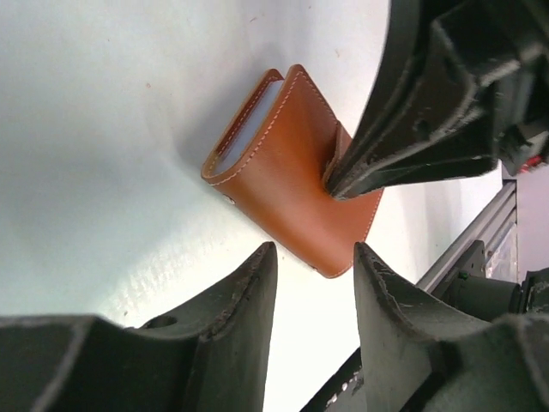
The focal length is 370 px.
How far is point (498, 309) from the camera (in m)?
0.361
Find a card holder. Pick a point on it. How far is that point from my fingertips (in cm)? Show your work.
Where the fingertips would meet: pixel (314, 251), depth ~ 14.9 cm
Card holder: pixel (285, 141), depth ~ 16.9 cm
Forward = object depth - fingertip depth = 16.9 - 14.9 = 2.0 cm
Right of the fingertips ~ -1.4 cm
Down from the fingertips ~ -4.8 cm
Total distance = sqrt(forward**2 + right**2 + down**2) = sqrt(2.0**2 + (-1.4)**2 + (-4.8)**2) = 5.4 cm
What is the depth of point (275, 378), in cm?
21.4
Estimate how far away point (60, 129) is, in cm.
12.7
